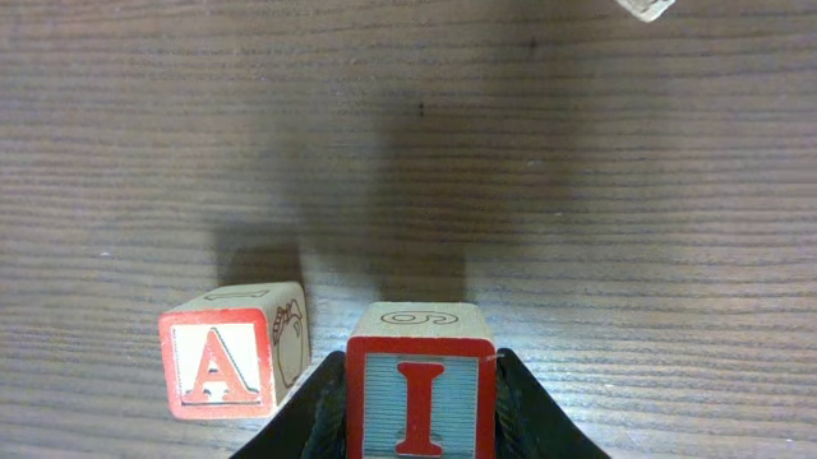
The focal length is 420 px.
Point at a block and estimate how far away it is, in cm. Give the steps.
Pixel: (220, 364)
Opposite edges: (162, 358), (310, 346)
Size in the image = √((310 − 162)² + (358 − 346)²) = 148 px
True size ≈ 4.1 cm
Depth = focal length × true size ÷ size in the image = 420 × 4.1 ÷ 148 = 11.6 cm
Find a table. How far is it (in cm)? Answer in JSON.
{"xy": [613, 191], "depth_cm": 12.7}
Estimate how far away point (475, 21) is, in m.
0.125
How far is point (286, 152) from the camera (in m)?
0.133
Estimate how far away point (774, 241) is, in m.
0.126
